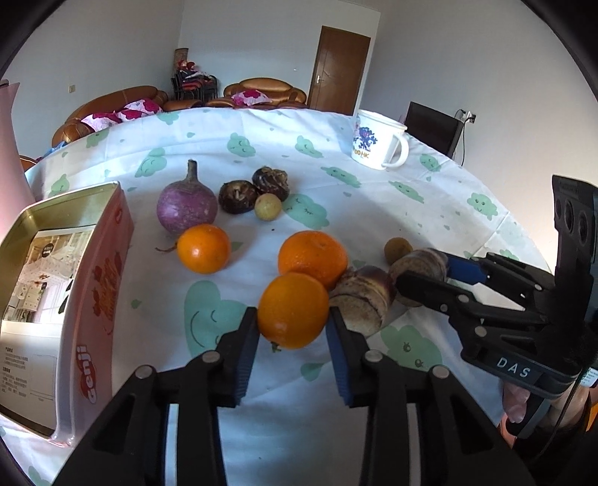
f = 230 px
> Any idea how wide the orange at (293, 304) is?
About 33mm
